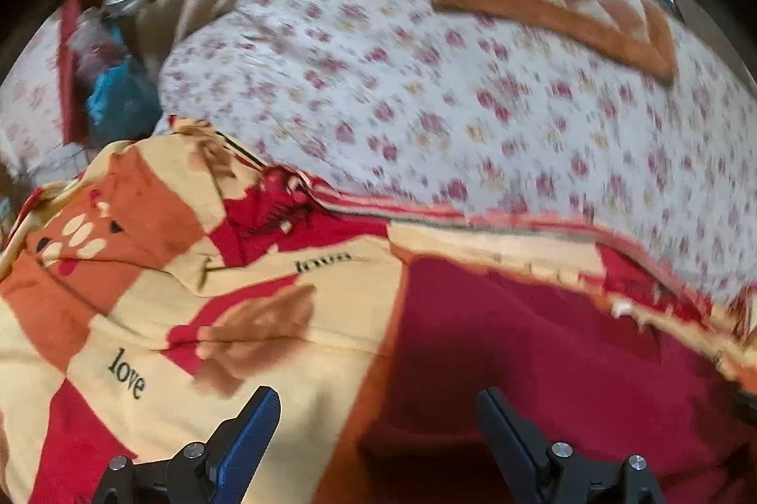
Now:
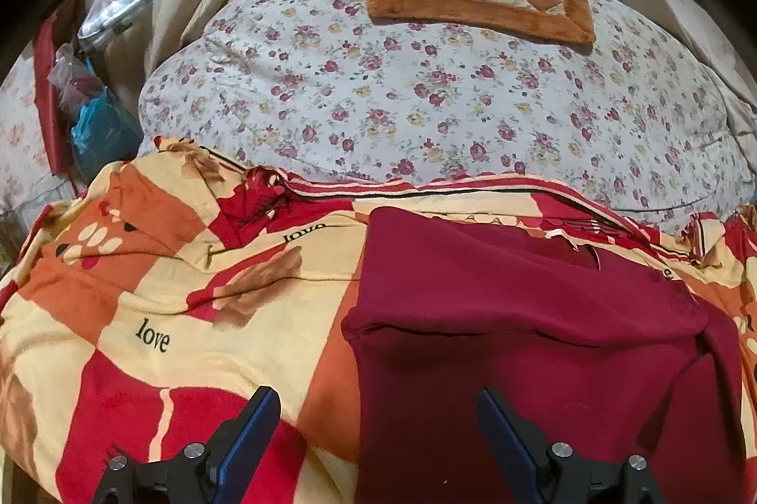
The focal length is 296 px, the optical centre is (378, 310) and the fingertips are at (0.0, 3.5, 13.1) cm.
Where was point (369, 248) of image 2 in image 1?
[403, 301]
